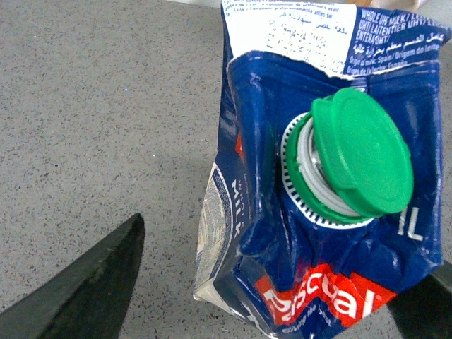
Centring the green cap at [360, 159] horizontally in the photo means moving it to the left.
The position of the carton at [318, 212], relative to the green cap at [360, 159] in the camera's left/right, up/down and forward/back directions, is 0.6 centimetres left, 1.2 centimetres down and 0.8 centimetres forward.
